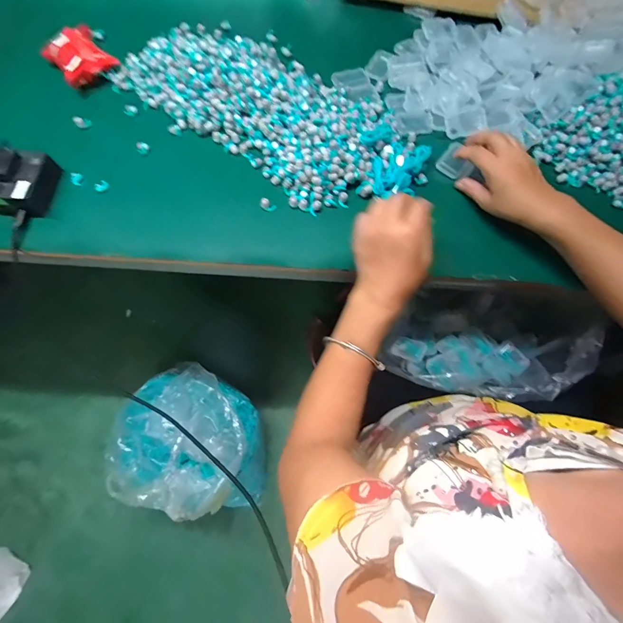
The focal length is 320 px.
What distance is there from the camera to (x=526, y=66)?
1.595 ft

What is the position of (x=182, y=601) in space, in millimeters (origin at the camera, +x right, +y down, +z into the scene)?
(-369, 826, 917)

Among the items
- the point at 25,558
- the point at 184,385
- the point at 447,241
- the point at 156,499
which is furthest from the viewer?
the point at 25,558

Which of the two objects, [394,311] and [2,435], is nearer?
[394,311]

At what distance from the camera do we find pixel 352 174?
428 millimetres

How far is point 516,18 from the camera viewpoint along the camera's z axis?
51.9 centimetres

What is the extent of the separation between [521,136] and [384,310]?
0.364 meters

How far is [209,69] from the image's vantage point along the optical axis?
17.42 inches

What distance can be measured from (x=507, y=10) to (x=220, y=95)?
0.492 metres

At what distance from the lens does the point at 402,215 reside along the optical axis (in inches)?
12.71

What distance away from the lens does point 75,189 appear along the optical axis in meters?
0.439

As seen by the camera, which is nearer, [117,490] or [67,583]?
[117,490]

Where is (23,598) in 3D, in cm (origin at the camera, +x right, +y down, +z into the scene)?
(-77.8, 77.4, 86.9)

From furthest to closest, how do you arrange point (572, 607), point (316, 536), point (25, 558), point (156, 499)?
point (25, 558), point (156, 499), point (316, 536), point (572, 607)

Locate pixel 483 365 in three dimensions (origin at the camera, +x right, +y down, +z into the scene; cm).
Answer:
(29.4, 9.3, 55.0)

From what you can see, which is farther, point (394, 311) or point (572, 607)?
point (394, 311)

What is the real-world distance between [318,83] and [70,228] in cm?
41.5

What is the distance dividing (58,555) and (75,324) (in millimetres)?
700

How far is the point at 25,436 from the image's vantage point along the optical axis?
3.279 ft

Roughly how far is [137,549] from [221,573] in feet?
0.836

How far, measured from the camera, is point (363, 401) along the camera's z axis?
0.333 meters

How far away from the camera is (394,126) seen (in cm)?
46.9

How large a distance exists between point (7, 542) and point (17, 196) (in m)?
1.079
